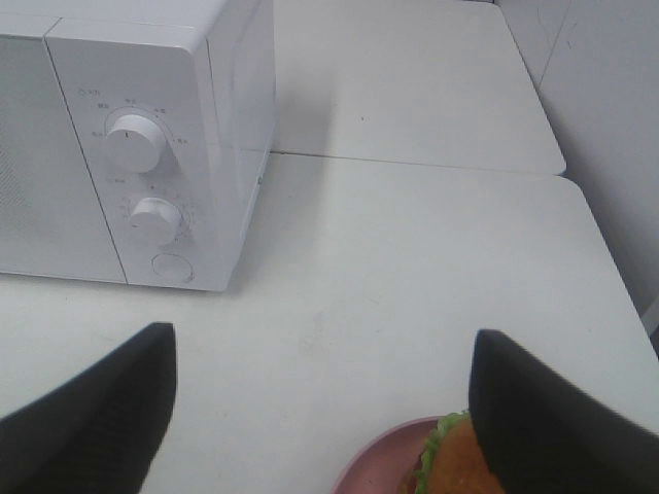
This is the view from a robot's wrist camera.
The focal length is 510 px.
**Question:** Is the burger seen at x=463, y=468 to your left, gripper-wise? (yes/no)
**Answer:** no

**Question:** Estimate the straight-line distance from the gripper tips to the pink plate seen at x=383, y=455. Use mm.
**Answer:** roughly 283 mm

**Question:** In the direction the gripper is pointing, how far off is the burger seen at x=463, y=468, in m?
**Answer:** roughly 0.123 m

